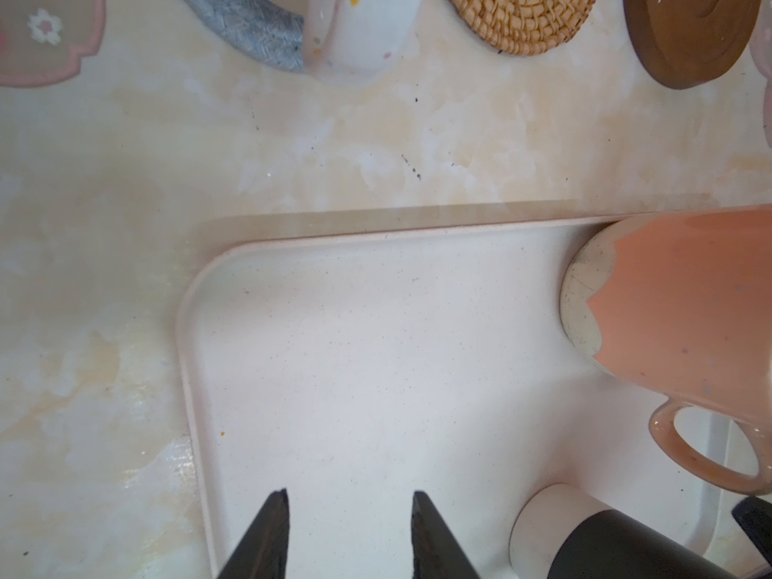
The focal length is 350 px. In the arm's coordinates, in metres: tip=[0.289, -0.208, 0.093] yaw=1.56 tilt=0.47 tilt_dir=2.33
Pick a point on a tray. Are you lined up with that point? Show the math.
Tray: at (385, 369)
Spot straight below the gripper: (295, 398)
Gap right in the image ~ 0.047 m
Gap up in the image ~ 0.008 m
Image right, in the arm's axes = (cos(yaw), sin(yaw)) = (cos(1.56), sin(1.56)) = (0.011, 1.000)
Image up, in the arm's axes = (-sin(yaw), cos(yaw)) = (-1.000, 0.011)
Move = gap right * image right + gap up * image up = 0.047 * (0.011, 1.000) + 0.008 * (-1.000, 0.011) = (-0.007, 0.047) m
Target = tip + move = (0.289, -0.208) + (-0.007, 0.047) = (0.282, -0.161) m
Length of the move = sqrt((-0.007)**2 + 0.047**2) = 0.048 m
Lined up (within 0.02 m)? 0.048 >= 0.02, so no
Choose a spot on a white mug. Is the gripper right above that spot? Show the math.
White mug: at (354, 31)
Spot straight below the gripper: (295, 398)
Gap right in the image ~ -0.001 m
Gap up in the image ~ 0.106 m
Image right, in the arm's axes = (cos(yaw), sin(yaw)) = (cos(1.56), sin(1.56)) = (0.011, 1.000)
Image up, in the arm's axes = (-sin(yaw), cos(yaw)) = (-1.000, 0.011)
Move = gap right * image right + gap up * image up = -0.001 * (0.011, 1.000) + 0.106 * (-1.000, 0.011) = (-0.106, 0.000) m
Target = tip + move = (0.289, -0.208) + (-0.106, 0.000) = (0.183, -0.208) m
Length of the move = sqrt((-0.106)**2 + 0.000**2) = 0.106 m
Lined up (within 0.02 m)? 0.106 >= 0.02, so no
